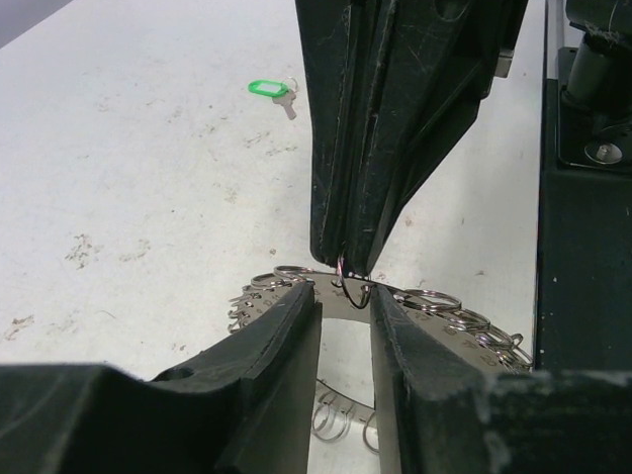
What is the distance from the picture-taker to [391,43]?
10.9 centimetres

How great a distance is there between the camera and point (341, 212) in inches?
5.21

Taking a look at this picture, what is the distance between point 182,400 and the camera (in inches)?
1.74

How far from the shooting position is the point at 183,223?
375mm

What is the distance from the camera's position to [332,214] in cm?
13.1

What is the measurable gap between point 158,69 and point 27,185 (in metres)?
0.209

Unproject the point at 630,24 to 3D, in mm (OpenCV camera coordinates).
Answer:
(230, -156, 298)

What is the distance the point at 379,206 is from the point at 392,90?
3.2cm

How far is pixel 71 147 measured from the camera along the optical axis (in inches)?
18.42

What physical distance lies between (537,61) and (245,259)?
38.8 cm

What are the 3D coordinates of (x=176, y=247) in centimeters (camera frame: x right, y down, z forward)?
(-11.0, 0.8, 36.0)

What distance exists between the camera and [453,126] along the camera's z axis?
0.495 feet

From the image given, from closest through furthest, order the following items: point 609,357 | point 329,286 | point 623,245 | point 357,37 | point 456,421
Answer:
1. point 456,421
2. point 357,37
3. point 329,286
4. point 609,357
5. point 623,245

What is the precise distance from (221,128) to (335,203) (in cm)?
35.3

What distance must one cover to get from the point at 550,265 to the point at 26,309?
0.384 m

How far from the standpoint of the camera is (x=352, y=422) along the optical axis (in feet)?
0.830

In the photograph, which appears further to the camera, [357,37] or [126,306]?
[126,306]

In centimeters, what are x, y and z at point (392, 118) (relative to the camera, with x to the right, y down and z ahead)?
(2.0, -3.1, 11.5)

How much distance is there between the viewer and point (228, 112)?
0.472 meters

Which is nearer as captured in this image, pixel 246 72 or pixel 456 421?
pixel 456 421

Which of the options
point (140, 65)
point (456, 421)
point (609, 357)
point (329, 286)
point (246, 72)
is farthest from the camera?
point (140, 65)

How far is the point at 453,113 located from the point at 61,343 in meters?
0.304
